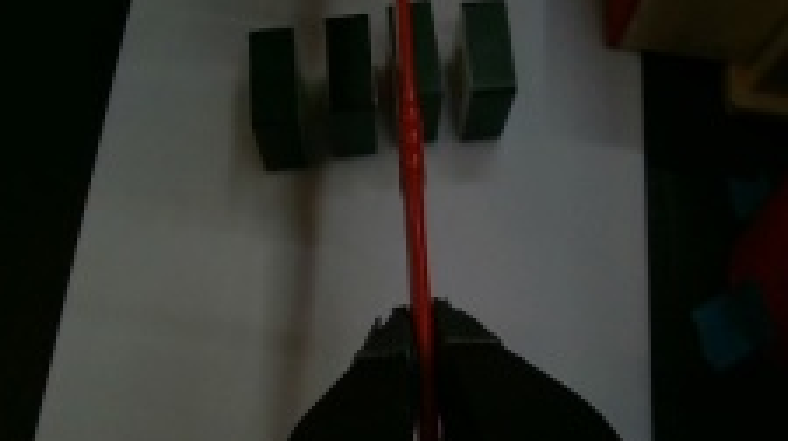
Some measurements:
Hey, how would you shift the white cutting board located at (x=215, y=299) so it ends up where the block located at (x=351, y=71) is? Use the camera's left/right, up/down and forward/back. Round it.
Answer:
3 inches to the right; 3 inches up; 0 inches back
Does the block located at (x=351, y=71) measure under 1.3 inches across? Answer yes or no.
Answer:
Yes
